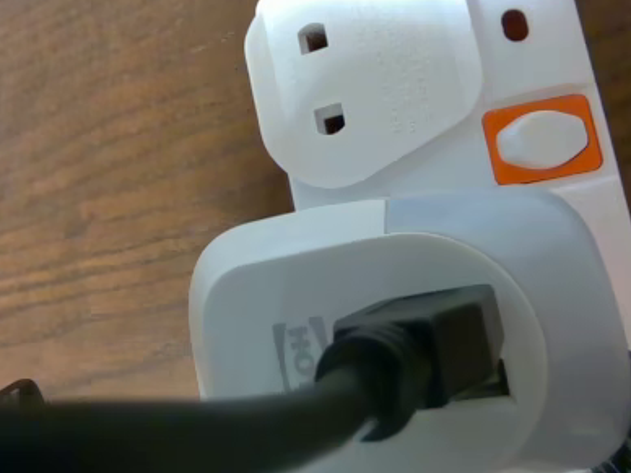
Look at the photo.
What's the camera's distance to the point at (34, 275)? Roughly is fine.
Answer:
7 in.
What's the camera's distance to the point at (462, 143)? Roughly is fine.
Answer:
4 in.
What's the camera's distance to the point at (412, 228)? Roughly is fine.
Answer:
3 in.
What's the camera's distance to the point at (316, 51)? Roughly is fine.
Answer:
4 in.
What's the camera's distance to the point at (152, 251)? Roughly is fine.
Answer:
6 in.
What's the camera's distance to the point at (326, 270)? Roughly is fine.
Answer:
3 in.
